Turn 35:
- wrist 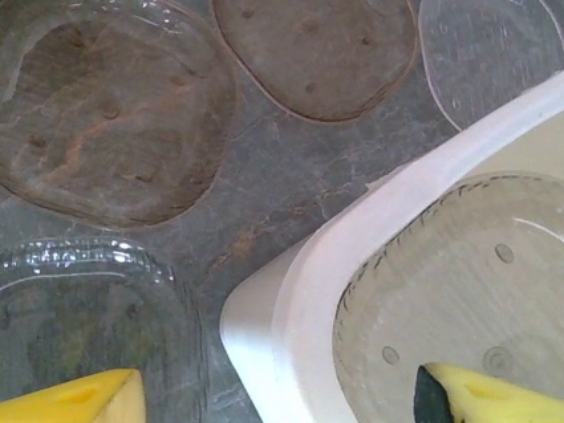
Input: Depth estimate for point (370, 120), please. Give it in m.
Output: approximately 0.373 meters
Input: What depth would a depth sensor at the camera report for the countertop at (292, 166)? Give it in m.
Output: approximately 0.346 meters
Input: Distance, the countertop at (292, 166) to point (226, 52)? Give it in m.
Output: approximately 0.087 meters
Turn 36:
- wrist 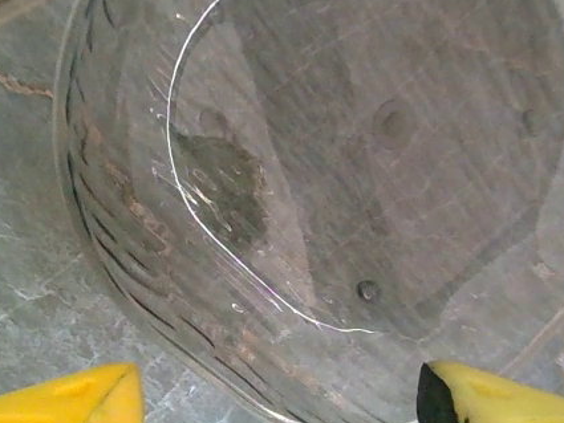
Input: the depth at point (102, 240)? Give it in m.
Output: approximately 0.114 meters
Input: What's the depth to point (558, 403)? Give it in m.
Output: approximately 0.075 meters
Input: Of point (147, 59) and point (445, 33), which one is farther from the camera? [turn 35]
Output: point (445, 33)
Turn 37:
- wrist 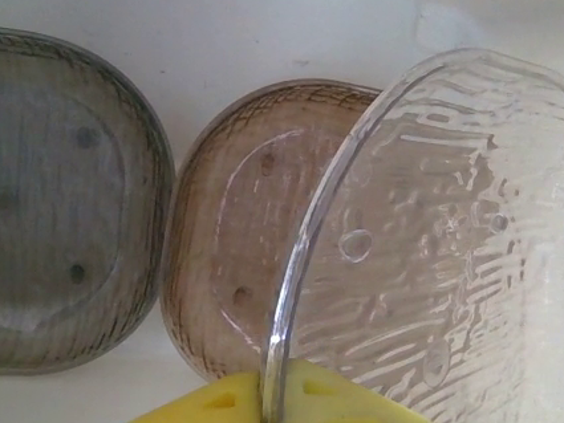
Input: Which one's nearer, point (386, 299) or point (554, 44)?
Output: point (386, 299)
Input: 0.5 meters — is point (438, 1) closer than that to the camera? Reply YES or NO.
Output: YES
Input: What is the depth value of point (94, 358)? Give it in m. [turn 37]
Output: approximately 0.257 meters
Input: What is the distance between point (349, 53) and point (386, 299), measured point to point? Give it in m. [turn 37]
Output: approximately 0.142 meters
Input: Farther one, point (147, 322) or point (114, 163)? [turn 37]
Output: point (147, 322)
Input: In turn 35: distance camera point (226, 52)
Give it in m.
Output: approximately 0.340 meters
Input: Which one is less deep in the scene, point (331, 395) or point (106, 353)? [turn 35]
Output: point (331, 395)
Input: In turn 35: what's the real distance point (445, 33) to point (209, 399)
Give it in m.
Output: approximately 0.321 meters
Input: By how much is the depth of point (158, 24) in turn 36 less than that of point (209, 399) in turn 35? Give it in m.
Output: 0.199 meters
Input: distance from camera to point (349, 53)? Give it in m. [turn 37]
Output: approximately 0.237 meters
